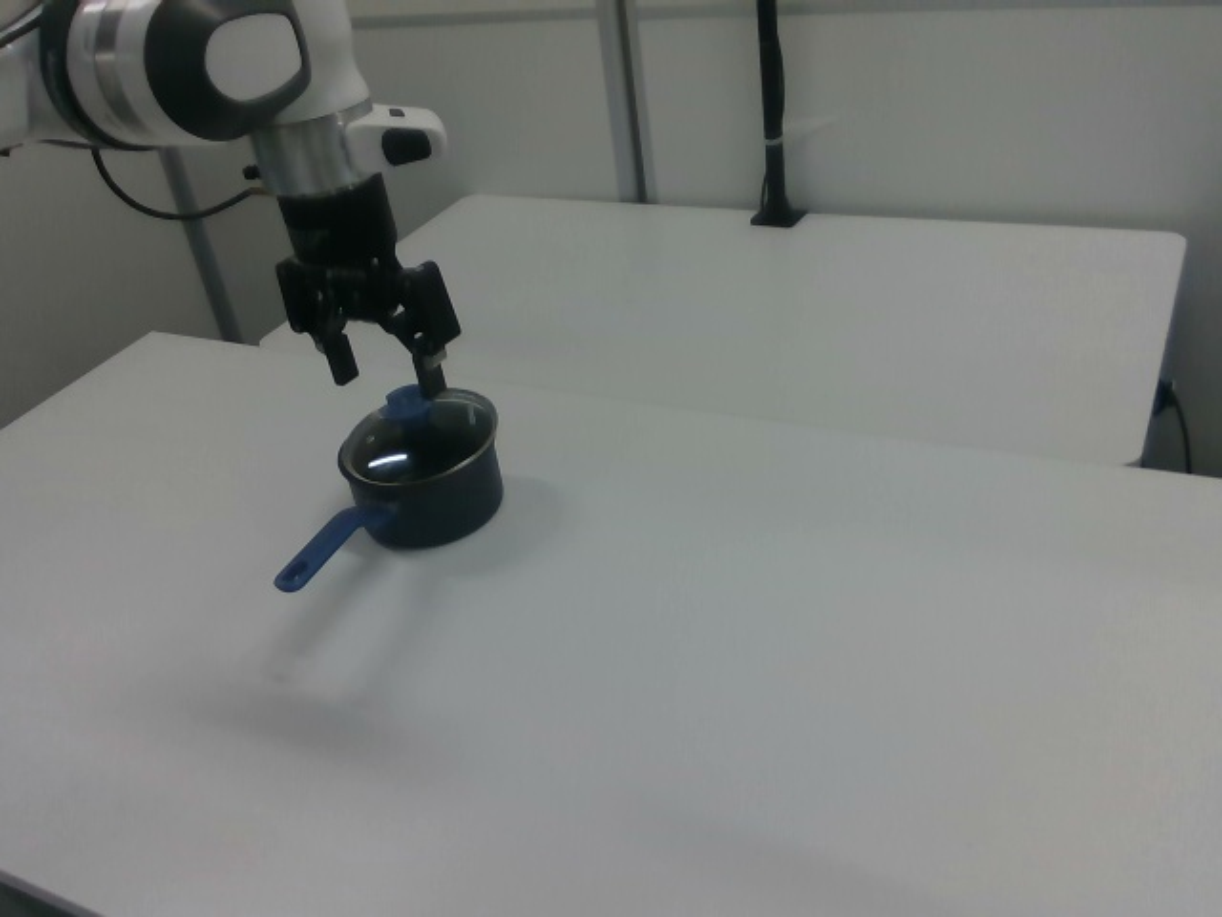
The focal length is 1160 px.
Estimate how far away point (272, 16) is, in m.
0.694
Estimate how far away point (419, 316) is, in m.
0.826
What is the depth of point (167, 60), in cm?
65.8
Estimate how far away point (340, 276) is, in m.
0.850
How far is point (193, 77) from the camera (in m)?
0.665
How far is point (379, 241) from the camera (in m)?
0.821
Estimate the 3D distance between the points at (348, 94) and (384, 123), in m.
0.029
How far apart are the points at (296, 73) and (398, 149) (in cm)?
9.3
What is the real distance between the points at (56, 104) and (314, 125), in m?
0.154
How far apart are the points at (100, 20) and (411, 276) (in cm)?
24.5
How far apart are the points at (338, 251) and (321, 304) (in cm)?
7.2
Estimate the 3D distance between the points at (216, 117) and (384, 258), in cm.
17.0
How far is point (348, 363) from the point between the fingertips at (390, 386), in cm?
4.6
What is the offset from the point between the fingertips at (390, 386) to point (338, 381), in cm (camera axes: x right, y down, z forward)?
-4.3, -0.5, 1.3
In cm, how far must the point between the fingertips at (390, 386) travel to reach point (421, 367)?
5.8
